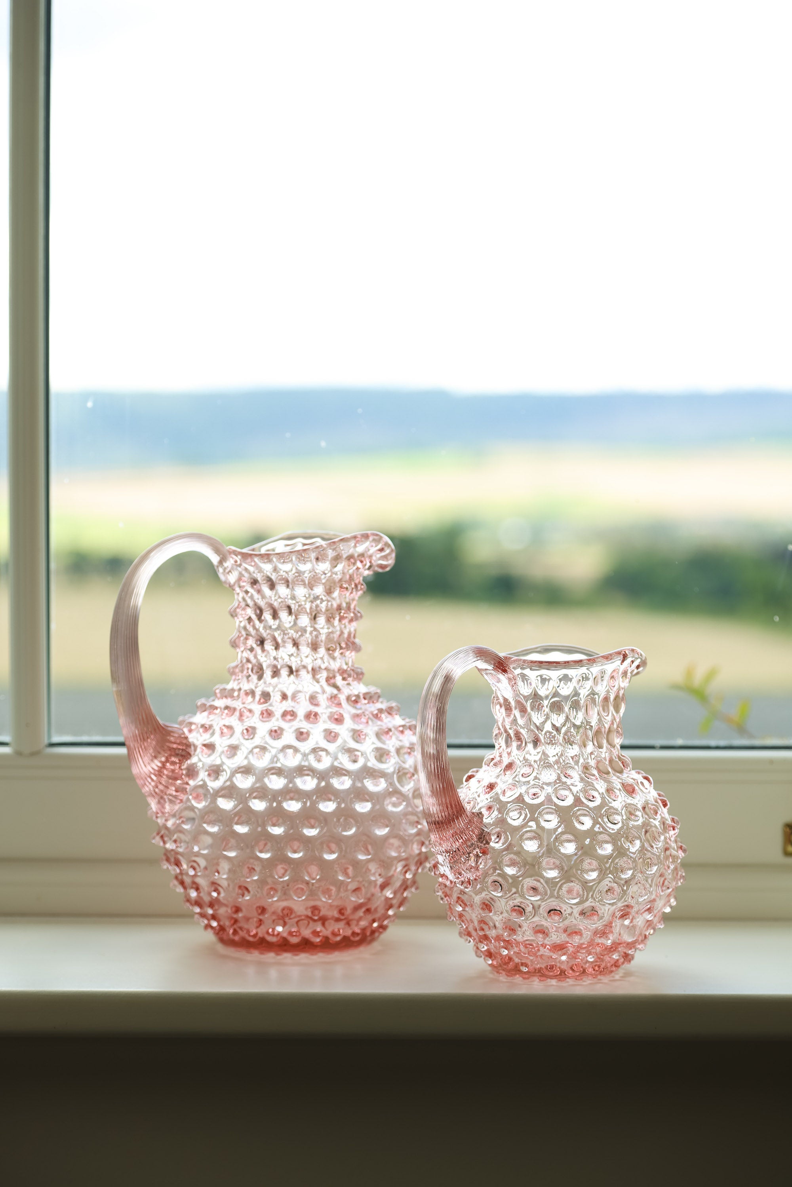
Based on the photo, the length of the curved ribbed handle at (130, 688) is estimated at fifteen centimetres.
